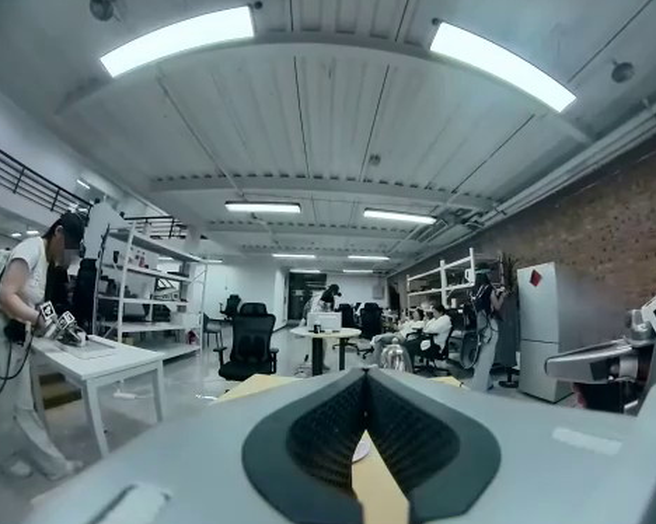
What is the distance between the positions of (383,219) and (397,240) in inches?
29.27

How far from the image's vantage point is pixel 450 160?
2.226m

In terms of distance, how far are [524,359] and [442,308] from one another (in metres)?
1.416

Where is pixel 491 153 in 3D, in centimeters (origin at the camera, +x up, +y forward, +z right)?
(135.2, 193.0, 191.3)

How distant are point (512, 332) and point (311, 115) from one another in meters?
3.471

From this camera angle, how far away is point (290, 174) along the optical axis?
9.510 ft

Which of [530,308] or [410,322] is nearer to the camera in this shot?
[530,308]

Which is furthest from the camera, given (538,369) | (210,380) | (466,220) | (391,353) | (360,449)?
(466,220)

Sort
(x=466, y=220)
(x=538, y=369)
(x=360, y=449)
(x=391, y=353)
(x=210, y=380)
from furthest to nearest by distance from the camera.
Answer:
(x=466, y=220), (x=210, y=380), (x=538, y=369), (x=391, y=353), (x=360, y=449)

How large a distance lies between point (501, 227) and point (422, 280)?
210.3cm

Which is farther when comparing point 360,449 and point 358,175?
point 358,175

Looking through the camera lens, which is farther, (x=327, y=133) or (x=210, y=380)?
(x=210, y=380)

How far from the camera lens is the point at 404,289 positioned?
15.737 feet

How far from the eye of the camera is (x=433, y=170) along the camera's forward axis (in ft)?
8.124

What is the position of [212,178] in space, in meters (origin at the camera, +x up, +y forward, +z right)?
(1.250, 2.963, -1.765)

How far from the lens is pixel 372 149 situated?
2.275m

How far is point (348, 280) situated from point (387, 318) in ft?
4.740

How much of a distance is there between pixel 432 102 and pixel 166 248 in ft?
13.054

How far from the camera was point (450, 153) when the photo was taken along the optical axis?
2.111 meters

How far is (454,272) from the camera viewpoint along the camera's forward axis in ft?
12.180

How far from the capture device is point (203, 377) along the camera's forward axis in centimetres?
269.5

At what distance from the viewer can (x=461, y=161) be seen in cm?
220.2

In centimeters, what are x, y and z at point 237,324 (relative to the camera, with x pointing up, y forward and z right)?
(-70.0, 231.5, -104.4)
